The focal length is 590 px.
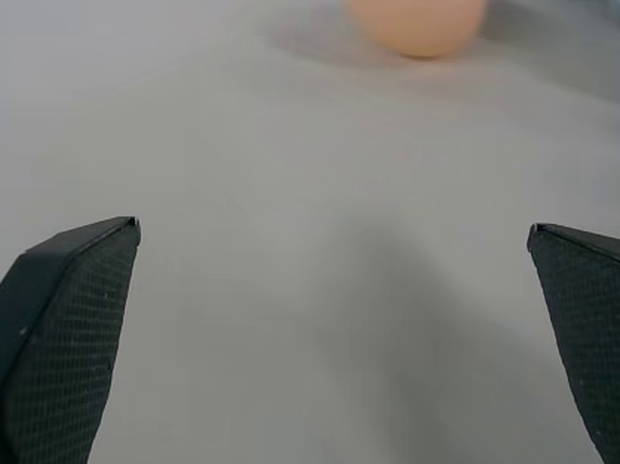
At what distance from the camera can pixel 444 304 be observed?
0.446ft

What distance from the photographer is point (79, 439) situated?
75 mm

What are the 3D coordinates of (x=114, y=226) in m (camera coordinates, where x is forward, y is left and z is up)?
(0.093, 0.031, 0.001)

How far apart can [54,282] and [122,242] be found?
0.026m

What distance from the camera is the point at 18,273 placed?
7.2 cm

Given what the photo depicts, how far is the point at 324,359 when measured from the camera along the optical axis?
5.10 inches

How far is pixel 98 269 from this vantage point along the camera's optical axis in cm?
8.3

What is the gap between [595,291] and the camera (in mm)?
84

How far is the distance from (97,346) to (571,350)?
0.070 m

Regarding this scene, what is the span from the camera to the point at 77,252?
77mm

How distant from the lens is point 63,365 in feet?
0.229

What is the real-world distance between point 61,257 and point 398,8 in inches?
5.93

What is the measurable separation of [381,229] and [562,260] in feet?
0.214

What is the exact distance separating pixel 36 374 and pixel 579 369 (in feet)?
0.243

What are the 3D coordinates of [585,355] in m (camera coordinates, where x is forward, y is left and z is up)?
(0.087, -0.040, -0.018)

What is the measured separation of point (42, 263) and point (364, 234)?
0.308 ft

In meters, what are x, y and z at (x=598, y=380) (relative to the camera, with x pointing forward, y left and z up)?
(0.083, -0.040, -0.021)

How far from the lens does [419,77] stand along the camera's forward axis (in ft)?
0.654
